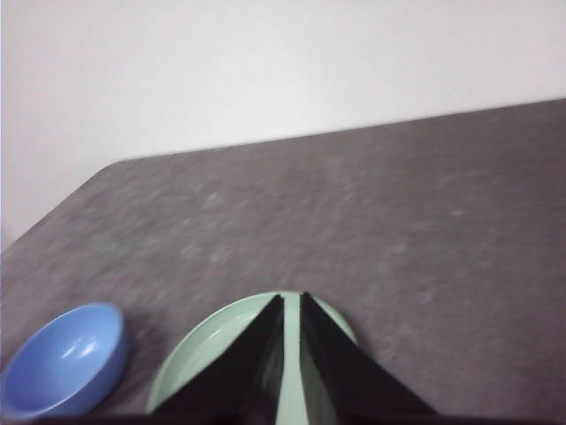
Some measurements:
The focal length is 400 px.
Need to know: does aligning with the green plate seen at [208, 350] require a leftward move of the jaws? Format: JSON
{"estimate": true}
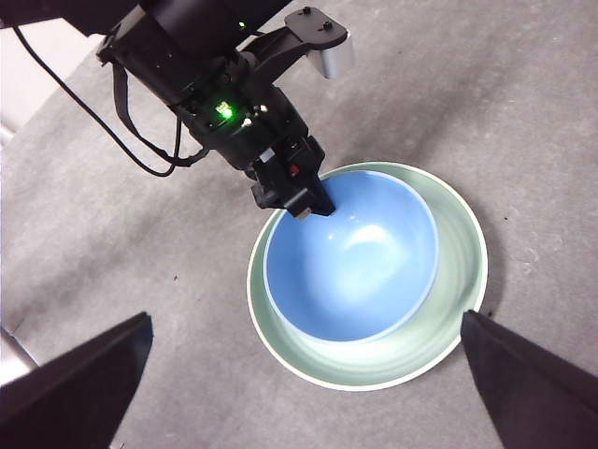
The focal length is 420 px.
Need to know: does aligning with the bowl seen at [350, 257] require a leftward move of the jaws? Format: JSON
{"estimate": false}
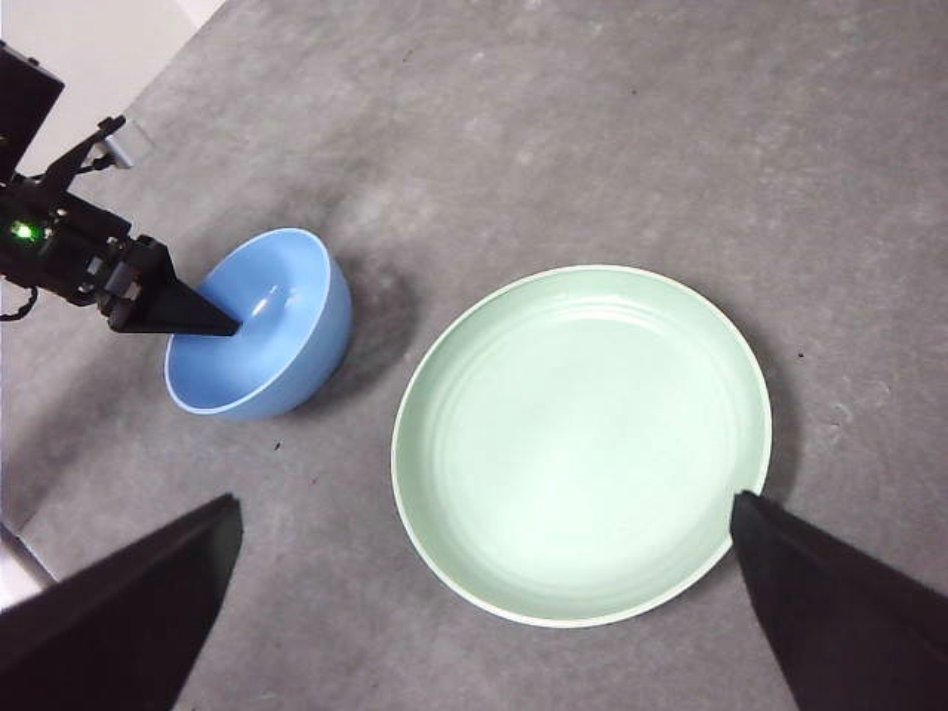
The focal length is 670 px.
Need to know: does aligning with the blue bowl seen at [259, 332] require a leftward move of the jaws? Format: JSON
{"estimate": true}
